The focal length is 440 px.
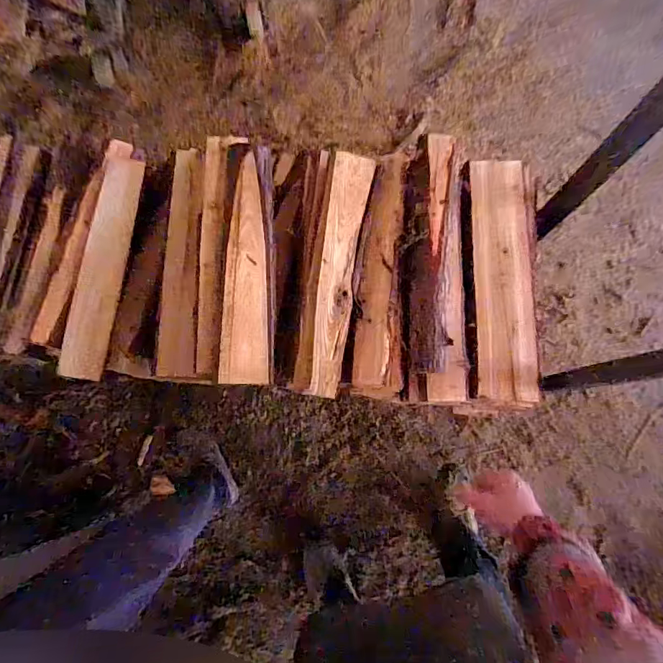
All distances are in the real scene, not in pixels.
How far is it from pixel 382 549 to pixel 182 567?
0.509 meters

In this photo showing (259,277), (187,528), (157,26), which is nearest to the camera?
(259,277)

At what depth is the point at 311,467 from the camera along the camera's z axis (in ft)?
3.909

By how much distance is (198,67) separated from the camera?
4.686 feet

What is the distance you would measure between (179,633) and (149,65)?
5.362 ft

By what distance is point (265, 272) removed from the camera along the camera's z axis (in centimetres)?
86.6

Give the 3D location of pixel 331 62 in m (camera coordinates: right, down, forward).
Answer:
(-0.001, -0.884, 1.441)

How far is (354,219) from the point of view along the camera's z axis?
2.972 feet

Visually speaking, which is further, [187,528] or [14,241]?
[187,528]

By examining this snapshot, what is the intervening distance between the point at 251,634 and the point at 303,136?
1.383 meters

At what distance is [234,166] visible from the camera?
0.919 metres

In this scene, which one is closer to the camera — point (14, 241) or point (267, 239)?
point (267, 239)

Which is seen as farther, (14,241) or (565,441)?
(565,441)

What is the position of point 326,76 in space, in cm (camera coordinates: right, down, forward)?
(-1.5, -83.3, 143.4)

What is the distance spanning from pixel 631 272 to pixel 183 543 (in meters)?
1.480

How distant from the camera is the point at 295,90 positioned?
55.59 inches

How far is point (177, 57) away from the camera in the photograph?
1.426 m

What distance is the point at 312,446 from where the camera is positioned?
1199mm

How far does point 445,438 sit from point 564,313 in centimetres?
50.3

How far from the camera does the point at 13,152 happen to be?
3.490 feet

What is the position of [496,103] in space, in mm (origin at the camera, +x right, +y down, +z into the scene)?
(536, -741, 1425)

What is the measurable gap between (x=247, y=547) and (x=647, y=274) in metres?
1.411

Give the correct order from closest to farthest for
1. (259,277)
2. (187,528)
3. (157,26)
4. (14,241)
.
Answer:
(259,277), (14,241), (187,528), (157,26)
